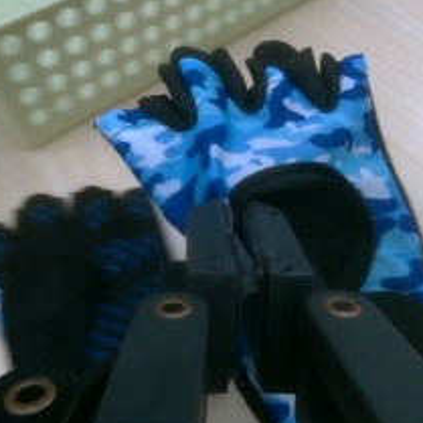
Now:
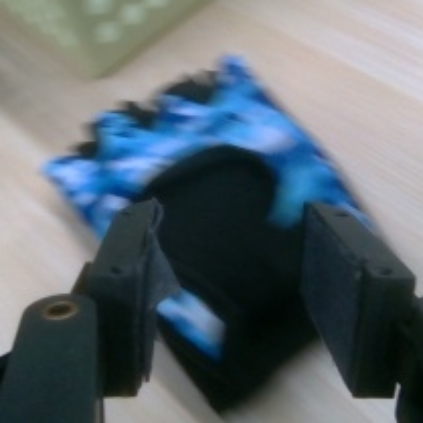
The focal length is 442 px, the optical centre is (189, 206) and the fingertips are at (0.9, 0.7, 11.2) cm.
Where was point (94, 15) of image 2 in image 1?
[27, 104]
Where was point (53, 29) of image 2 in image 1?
out of view
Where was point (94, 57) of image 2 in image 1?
[25, 135]
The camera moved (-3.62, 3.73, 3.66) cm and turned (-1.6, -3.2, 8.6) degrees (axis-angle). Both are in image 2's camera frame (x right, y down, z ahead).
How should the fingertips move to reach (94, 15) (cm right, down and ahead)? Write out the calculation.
Same point in image 1: (27, 104)
Lens distortion: small
Corrected for the turn = (27, 104) rotated by (1.6, 3.2, -8.6) degrees = (39, 116)
Shift in y = 116 - 15 = 101 px
Pixels from centre = 116 - 206 = -90 px
Depth = (focal length * move down - pixels from centre * move ahead) / shift = (442 * 3.73 - (-90) * 3.66) / 101 = (1648.66 - (-329.4)) / 101 = 1978.06 / 101 = 19.6 cm
Right of the camera = (x - centre x) * depth / focal length = (94 - 189) * 19.6 / 442 = -4.2 cm
Down from the camera = (y - centre y) * depth / focal length = (15 - 206) * 19.6 / 442 = -8.5 cm
Offset = (right, down, depth) - fingertips = (-4.2, -8.5, 19.6) - (0.9, 0.7, 11.2) = (-5.1, -9.2, 8.4) cm
Is that point where the fingertips would close? no
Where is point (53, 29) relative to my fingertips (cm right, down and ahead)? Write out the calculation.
Same point in image 1: out of view, so can't triangulate
Estimated depth ≈ 20.5 cm
Right of the camera = (x - centre x) * depth / focal length = (53 - 189) * 20.5 / 442 = -6.3 cm
Down from the camera = (y - centre y) * depth / focal length = (29 - 206) * 20.5 / 442 = -8.2 cm
Offset = (right, down, depth) - fingertips = (-6.3, -8.2, 20.5) - (0.9, 0.7, 11.2) = (-7.2, -8.9, 9.3) cm
Is that point where the fingertips would close? no
